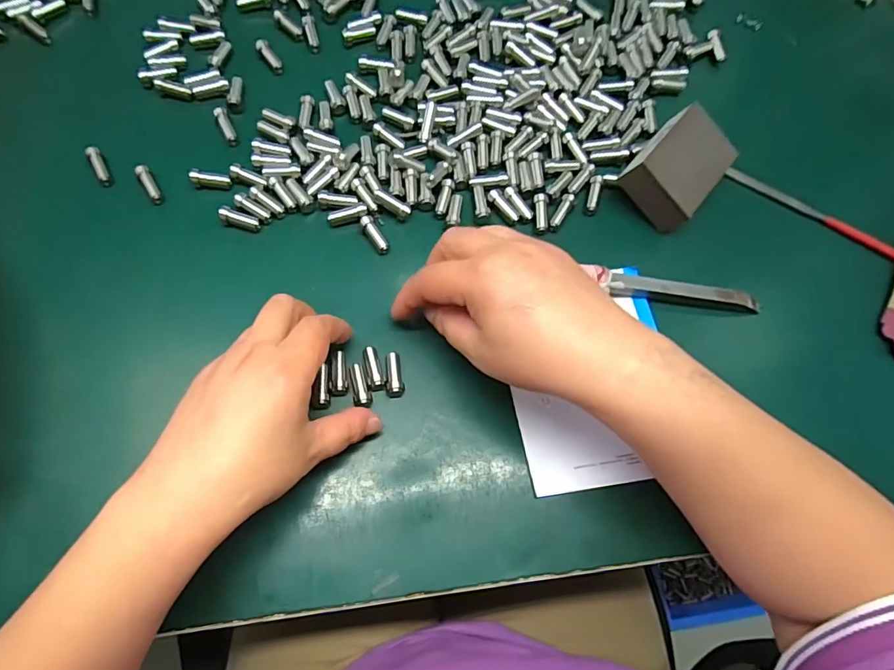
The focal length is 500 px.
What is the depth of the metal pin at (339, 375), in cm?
30.7
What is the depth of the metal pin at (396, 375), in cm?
30.9
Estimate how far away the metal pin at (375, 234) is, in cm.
33.8
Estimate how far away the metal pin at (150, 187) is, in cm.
34.4
